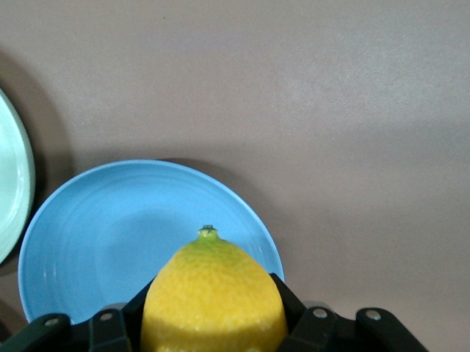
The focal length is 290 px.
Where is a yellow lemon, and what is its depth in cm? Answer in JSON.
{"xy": [214, 301], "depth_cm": 10.7}
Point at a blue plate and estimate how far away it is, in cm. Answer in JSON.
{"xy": [103, 235], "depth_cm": 22.3}
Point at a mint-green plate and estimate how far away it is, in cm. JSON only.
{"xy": [13, 184], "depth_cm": 21.0}
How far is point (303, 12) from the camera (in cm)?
19.8
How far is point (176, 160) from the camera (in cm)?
21.9
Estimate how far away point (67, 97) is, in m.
0.213
